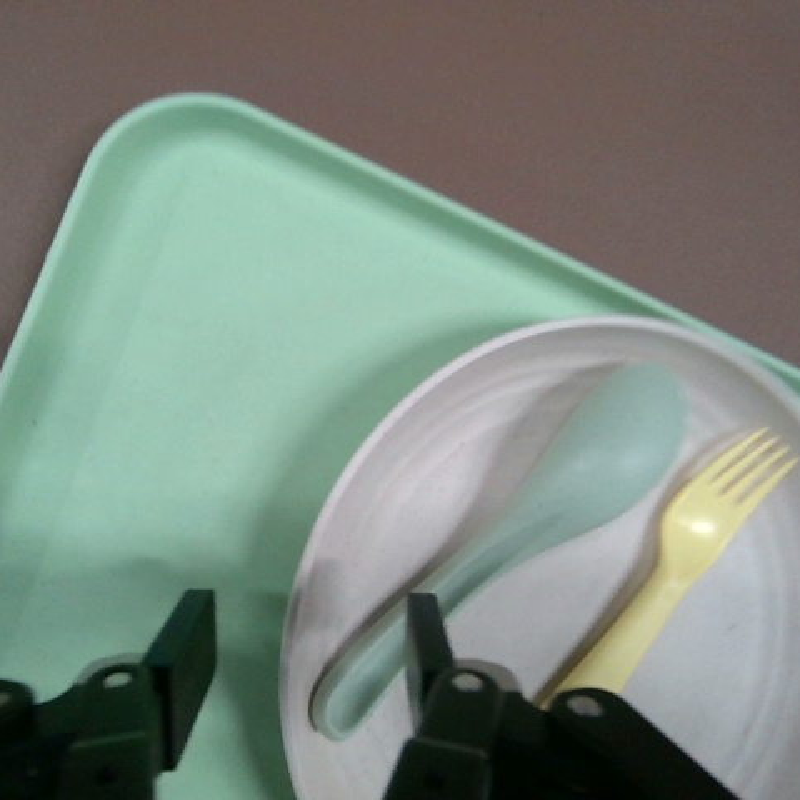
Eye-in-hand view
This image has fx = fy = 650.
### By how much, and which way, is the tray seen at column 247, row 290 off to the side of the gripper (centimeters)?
Left: 2.0 cm.

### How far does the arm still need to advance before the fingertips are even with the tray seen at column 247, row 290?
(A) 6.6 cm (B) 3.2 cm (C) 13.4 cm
B

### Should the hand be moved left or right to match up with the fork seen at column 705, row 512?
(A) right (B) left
A

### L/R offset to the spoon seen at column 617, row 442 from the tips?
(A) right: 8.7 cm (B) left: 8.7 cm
A

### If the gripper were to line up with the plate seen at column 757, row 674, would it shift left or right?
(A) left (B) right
B

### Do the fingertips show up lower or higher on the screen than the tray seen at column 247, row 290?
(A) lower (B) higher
A

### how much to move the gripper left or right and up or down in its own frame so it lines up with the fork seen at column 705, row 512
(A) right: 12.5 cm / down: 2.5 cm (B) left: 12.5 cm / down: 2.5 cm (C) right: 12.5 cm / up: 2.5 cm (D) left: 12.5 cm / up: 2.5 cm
C

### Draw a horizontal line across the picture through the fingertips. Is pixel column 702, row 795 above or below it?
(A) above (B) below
B

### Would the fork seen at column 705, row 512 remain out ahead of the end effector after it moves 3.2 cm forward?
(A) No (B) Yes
B

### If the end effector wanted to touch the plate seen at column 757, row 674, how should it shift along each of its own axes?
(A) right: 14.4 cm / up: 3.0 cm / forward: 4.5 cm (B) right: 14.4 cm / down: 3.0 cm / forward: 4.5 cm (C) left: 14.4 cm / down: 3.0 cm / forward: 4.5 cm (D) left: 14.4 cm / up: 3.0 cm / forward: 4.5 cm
B

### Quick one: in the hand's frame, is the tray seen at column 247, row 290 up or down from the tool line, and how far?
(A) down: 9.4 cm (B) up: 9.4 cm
B

